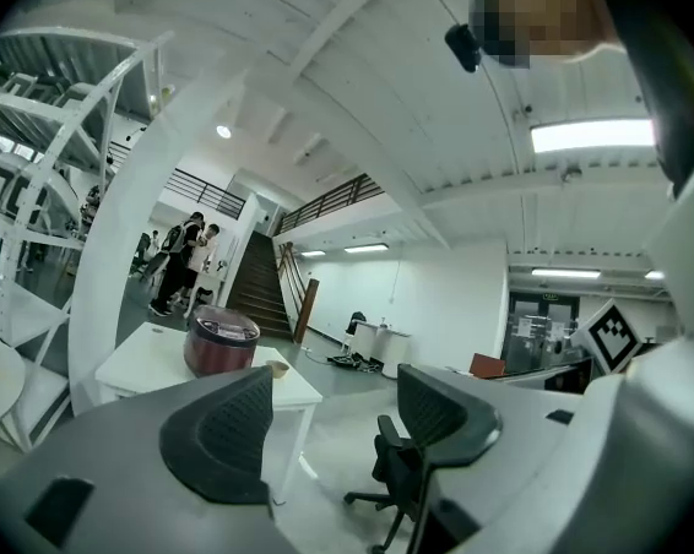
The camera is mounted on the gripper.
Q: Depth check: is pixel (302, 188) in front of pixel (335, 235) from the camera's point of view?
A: no
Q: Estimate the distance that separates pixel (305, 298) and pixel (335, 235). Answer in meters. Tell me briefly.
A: Roughly 1.71 m in a straight line.
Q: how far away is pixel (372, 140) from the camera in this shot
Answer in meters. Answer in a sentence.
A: That's 1.68 m.
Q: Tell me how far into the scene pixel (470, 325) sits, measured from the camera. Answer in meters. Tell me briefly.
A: About 2.51 m.
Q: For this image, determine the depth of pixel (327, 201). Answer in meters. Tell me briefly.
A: About 4.76 m.
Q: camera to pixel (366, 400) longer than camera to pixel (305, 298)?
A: no
